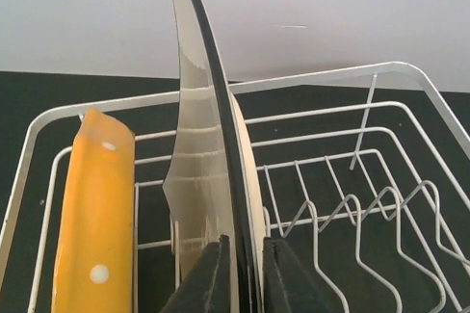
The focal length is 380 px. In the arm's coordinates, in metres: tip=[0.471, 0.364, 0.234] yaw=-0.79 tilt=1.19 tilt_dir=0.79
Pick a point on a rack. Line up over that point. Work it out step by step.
Rack: at (406, 281)
Where the gripper would land: (245, 262)
Gap right in the image ≈ 0.126 m
Gap up in the image ≈ 0.077 m (measured parallel to the ground, though from here the point appears below the landing spot)
Image right, in the arm's axes = (cos(yaw), sin(yaw)) = (cos(-0.79), sin(-0.79)) = (0.704, -0.710)
Image up, in the arm's axes = (-sin(yaw), cos(yaw)) = (0.710, 0.704)
Move = gap right * image right + gap up * image up = 0.126 * (0.704, -0.710) + 0.077 * (0.710, 0.704) = (0.143, -0.035) m
Goal = tip + move = (0.471, 0.364) + (0.143, -0.035) = (0.614, 0.329) m
Distance to move = sqrt(0.143^2 + (-0.035)^2) = 0.147 m
Lined up before the move (within 0.02 m)? 0.147 >= 0.02, so no
